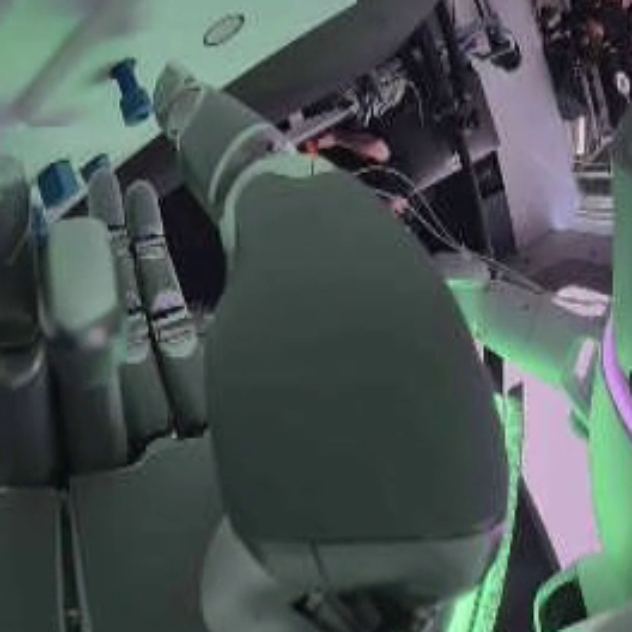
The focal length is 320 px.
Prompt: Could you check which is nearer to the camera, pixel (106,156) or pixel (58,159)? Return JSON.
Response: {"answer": "pixel (58,159)"}

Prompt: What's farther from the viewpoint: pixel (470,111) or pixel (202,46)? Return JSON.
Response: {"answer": "pixel (470,111)"}

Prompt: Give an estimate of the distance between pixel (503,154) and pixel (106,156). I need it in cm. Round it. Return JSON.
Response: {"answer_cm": 320}

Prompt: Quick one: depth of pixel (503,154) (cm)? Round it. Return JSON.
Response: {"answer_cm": 257}

